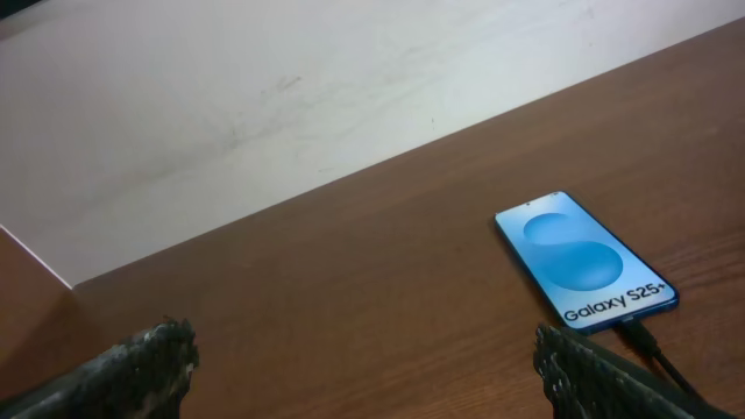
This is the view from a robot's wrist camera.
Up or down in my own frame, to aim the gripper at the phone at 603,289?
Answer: Move down.
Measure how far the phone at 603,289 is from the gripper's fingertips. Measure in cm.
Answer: The phone at 603,289 is 24.6 cm away.
